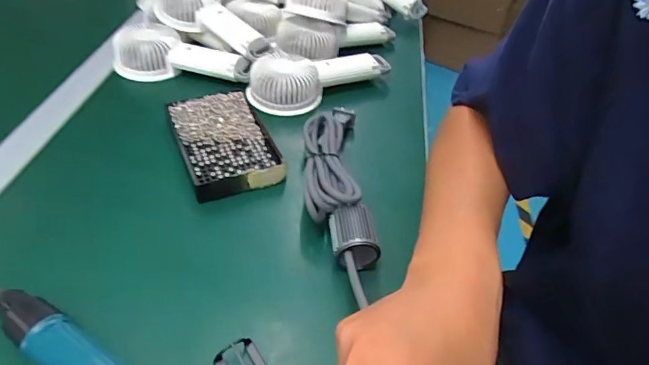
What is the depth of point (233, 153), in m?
0.459
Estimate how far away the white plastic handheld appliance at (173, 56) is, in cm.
57.5
